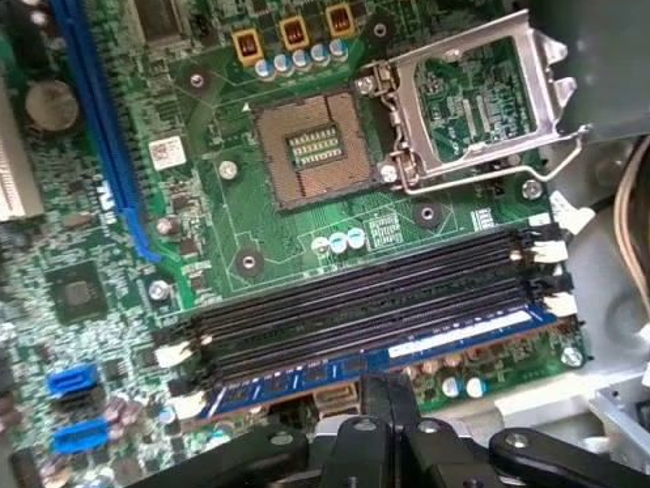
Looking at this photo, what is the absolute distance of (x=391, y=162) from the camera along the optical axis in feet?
0.672

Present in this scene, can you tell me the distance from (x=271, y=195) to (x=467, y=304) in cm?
9.0

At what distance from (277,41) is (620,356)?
19.9 cm

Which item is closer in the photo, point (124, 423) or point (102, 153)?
point (102, 153)

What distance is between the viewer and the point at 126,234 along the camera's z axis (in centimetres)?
21.4

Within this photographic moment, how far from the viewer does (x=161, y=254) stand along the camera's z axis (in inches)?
8.43

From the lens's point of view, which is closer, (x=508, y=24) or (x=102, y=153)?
(x=508, y=24)

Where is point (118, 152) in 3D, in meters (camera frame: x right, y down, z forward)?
(-0.079, -0.035, 0.200)

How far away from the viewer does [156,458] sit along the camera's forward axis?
0.739ft

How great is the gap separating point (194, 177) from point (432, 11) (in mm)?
115

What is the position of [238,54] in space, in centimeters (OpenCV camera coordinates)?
(-3.3, -7.2, 19.7)

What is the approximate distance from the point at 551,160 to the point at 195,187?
14.9cm

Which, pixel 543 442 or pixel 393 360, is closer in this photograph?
pixel 543 442

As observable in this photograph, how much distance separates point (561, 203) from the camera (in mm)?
213

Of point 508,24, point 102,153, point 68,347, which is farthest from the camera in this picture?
point 68,347

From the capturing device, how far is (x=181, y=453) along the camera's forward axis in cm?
22.5

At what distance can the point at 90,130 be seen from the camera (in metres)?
0.200

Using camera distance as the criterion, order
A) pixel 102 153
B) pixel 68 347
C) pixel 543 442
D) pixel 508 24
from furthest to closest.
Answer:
pixel 68 347 > pixel 102 153 > pixel 508 24 > pixel 543 442

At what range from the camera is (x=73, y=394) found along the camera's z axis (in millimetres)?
218

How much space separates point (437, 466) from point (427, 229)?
0.403 ft

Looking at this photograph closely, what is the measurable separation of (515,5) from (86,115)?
0.569 ft

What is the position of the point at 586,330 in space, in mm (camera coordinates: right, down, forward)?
(114, 38, 221)

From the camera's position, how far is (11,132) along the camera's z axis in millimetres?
205
